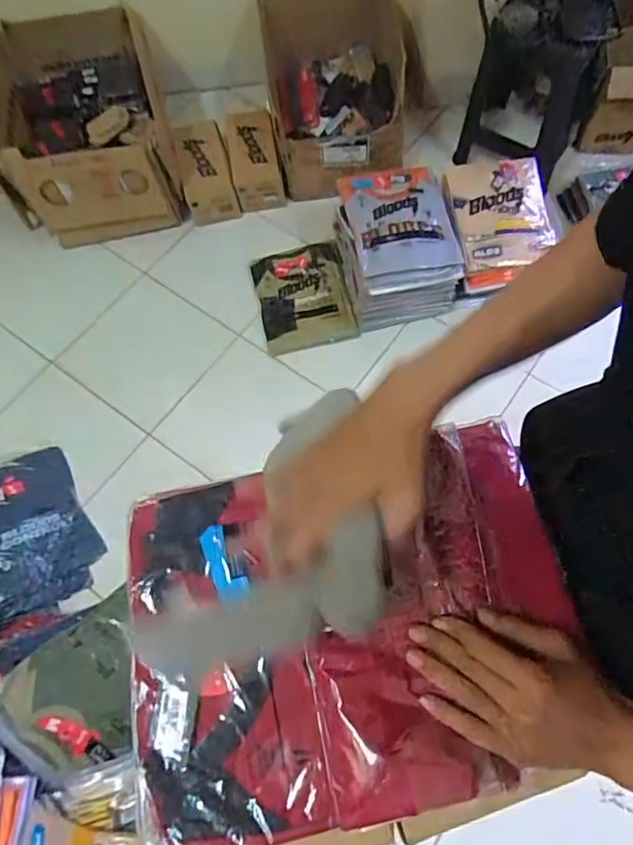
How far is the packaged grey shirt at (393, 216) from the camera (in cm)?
152.3
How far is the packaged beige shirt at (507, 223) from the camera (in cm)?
159.3
